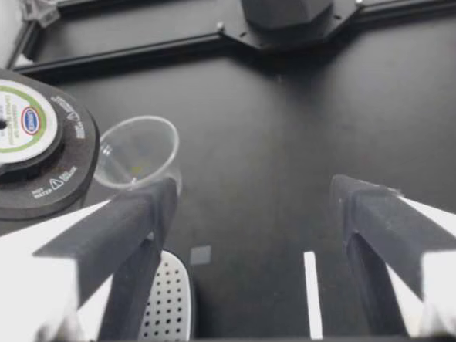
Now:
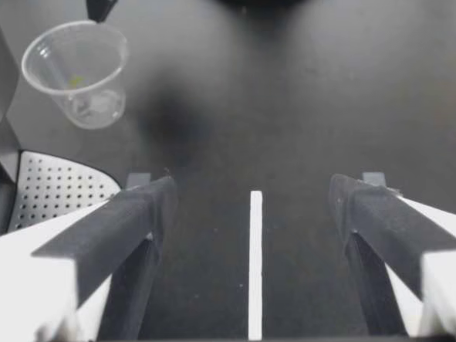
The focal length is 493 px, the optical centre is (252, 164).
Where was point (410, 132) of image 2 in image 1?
[454, 174]
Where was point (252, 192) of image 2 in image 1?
[305, 253]
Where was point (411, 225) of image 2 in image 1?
on the gripper
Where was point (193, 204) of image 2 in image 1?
[251, 272]
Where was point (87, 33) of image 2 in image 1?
[141, 127]
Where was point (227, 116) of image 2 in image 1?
[274, 182]
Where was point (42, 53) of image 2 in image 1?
[104, 152]
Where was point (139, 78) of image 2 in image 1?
[192, 157]
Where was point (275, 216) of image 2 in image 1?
[329, 275]
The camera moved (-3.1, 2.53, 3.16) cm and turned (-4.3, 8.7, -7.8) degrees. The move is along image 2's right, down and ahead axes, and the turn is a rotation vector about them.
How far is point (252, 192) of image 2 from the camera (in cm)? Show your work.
Same point in image 1: (305, 253)
Lens distortion: small
Without the rotation = (305, 253) rotated by (4.3, -8.7, 7.8) degrees = (220, 216)
Shift in x = 220 - 252 = -32 px
Pixels from centre = 220 - 252 = -32 px
Depth = (focal length * move right - pixels from centre * move ahead) / shift = (493 * (-3.1) - (-32) * 3.16) / (-32) = (-1528.3 - (-101.12)) / (-32) = -1427.18 / (-32) = 44.6 cm
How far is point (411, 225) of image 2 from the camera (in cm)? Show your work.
Same point in image 1: it moves with the camera, so can't triangulate
Depth by eye ≈ 8.1 cm
